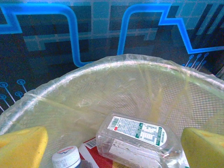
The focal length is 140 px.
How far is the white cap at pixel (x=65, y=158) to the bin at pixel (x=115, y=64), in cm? Around 12.7 centimetres.
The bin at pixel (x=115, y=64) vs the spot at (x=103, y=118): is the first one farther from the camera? no
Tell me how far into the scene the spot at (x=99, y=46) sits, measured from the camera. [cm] The spot at (x=99, y=46) sits about 33.1 centimetres away.
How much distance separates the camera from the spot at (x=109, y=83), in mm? I'd estimate 165 millimetres.
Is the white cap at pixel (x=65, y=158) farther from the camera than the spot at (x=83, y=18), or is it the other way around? The spot at (x=83, y=18) is further.
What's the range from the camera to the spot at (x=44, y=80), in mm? 346 millimetres from the camera.
